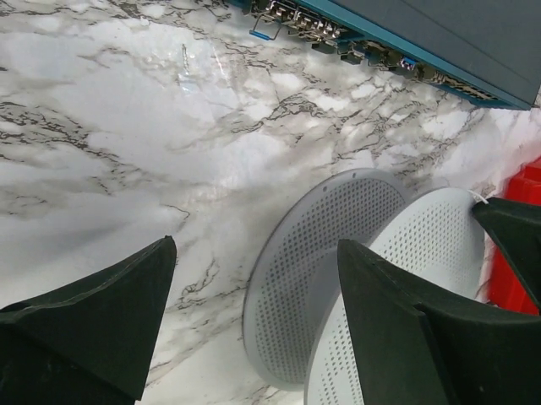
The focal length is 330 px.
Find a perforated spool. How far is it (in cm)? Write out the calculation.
Location: (350, 206)
Edge pixels: (255, 367), (365, 169)
Span in the image = √((365 - 255)² + (367 - 169)²) = 227 px
True span ≈ 17.4 cm
Depth = focal length × true span / span in the image = 330 × 17.4 / 227 = 25.3 cm
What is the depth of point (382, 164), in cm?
26.8
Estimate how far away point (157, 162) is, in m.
0.164
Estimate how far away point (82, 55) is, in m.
0.133
